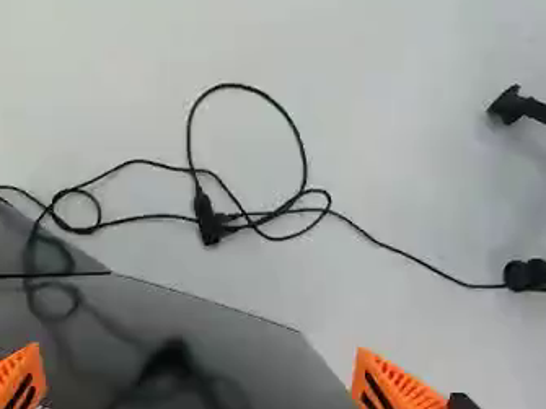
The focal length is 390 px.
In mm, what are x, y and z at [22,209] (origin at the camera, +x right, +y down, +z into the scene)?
(-634, 5, 905)

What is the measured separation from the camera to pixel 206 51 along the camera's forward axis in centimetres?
100.6

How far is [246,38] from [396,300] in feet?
2.345

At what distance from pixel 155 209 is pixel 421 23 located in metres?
0.750

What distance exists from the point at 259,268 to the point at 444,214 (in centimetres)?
43.3

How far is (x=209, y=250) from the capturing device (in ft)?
3.050

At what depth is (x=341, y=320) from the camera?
0.924 m

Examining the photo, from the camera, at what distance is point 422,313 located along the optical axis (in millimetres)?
942

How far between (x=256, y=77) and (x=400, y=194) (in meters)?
0.435

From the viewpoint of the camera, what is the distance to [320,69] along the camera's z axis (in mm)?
1018

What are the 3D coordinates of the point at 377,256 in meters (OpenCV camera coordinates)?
(0.236, 0.126, 0.957)

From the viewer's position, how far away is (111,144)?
952mm

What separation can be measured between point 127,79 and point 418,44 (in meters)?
0.685

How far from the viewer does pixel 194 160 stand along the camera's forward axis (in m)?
0.961

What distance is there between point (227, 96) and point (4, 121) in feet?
1.889

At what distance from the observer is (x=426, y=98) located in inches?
40.33

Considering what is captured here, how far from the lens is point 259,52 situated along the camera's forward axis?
101.4 centimetres

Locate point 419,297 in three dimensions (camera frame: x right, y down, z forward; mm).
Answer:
(331, 218, 948)
